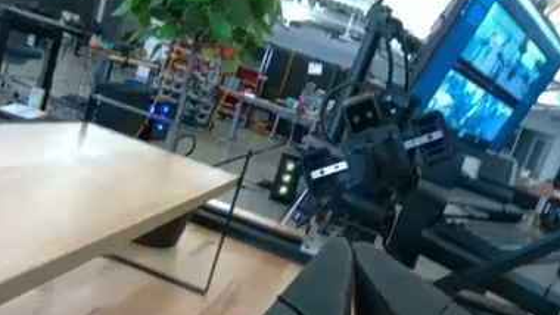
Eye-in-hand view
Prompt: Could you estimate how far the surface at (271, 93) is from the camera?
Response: About 378.6 centimetres from the camera.

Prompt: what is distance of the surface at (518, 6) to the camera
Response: I'd say 112.5 centimetres.

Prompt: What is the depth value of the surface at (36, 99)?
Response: 357.6 centimetres or so.

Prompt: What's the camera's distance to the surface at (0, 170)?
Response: Depth: 32.7 centimetres.

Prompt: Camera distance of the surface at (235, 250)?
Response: Looks like 57.4 centimetres.

